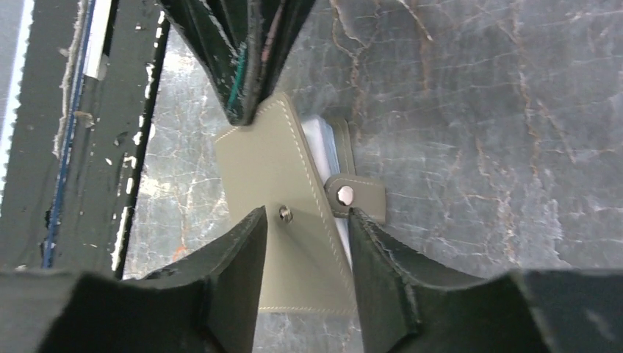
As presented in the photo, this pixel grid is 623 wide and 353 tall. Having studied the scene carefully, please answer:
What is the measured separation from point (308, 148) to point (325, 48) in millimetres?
82

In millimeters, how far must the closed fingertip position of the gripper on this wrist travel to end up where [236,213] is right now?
39

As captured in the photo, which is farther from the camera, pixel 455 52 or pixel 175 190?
pixel 175 190

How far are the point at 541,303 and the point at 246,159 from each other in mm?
136

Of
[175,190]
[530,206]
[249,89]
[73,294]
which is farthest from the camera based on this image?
[175,190]

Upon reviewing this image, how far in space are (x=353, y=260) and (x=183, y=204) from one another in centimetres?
13.1

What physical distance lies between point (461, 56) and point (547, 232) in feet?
0.34

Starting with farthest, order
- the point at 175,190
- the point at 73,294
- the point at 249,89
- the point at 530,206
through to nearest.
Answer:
1. the point at 175,190
2. the point at 530,206
3. the point at 249,89
4. the point at 73,294

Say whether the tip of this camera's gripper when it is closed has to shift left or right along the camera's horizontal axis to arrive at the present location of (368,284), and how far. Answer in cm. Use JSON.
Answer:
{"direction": "right", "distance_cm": 2.0}

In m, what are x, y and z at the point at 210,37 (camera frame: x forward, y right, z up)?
(0.127, -0.040, 0.056)

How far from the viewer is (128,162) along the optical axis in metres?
0.22

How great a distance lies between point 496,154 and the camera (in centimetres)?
16.7

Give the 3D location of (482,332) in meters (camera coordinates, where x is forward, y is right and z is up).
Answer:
(0.041, 0.022, -0.020)

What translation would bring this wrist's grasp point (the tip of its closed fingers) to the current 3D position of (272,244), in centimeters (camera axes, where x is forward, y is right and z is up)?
(0.0, -1.6, -1.5)

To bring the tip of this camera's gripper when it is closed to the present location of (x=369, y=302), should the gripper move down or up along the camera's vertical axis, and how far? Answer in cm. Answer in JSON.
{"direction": "down", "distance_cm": 2.2}

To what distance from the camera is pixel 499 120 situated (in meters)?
0.17

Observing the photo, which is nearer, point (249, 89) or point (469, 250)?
point (249, 89)

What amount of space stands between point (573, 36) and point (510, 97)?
41mm

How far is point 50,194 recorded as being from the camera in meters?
0.23

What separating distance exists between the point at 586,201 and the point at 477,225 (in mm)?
52

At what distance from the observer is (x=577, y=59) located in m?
0.16

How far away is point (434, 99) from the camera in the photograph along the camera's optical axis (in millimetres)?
175

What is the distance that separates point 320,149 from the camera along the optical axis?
167 mm

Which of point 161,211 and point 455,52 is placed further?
point 161,211

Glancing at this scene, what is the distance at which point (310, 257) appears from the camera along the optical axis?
141 millimetres

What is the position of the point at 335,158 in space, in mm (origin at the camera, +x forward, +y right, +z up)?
(178, 14, 11)

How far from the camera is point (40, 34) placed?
239 mm
